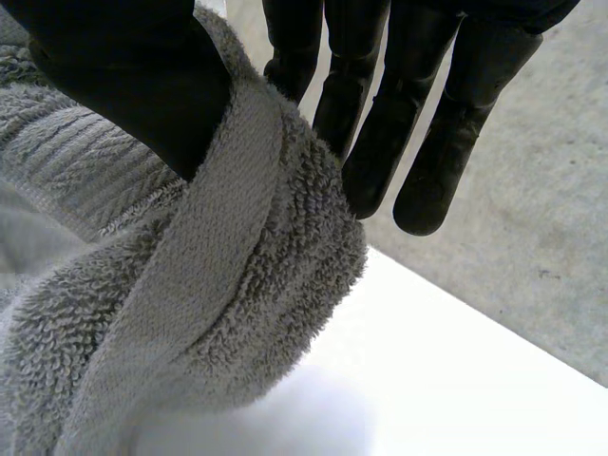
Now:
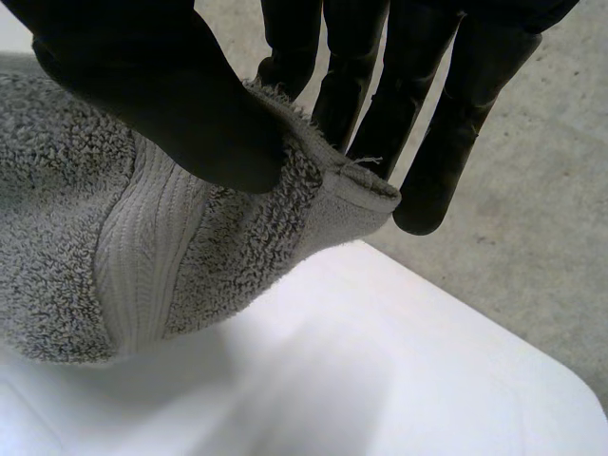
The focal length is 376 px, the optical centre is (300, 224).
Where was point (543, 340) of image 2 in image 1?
out of view
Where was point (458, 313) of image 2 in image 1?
[522, 353]
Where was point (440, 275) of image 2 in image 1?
[497, 309]
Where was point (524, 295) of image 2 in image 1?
[595, 333]
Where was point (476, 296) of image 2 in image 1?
[538, 332]
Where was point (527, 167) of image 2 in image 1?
[597, 197]
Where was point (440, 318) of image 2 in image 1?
[505, 360]
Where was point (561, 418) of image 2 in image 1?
out of view
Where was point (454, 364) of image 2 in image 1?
[530, 417]
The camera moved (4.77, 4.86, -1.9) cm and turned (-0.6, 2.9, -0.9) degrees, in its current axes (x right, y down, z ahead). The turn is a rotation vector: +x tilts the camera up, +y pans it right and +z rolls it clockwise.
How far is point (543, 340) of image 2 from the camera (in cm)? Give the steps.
Same point in image 1: out of view, so can't triangulate
Depth ~ 58.4 cm
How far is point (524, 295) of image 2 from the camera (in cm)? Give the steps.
Same point in image 1: (595, 333)
Lens distortion: small
Corrected for the turn = (595, 333) rotated by (0.6, -2.9, 0.9) degrees = (563, 329)
Disparity in x = 563 - 524 = 39 px
Pixels from centre = 563 - 300 = 263 px
Depth = (focal length * move right - pixels from centre * move ahead) / disparity = (376 * 4.77 - 263 * (-1.9)) / 39 = (1793.52 - (-499.7)) / 39 = 2293.22 / 39 = 58.8 cm
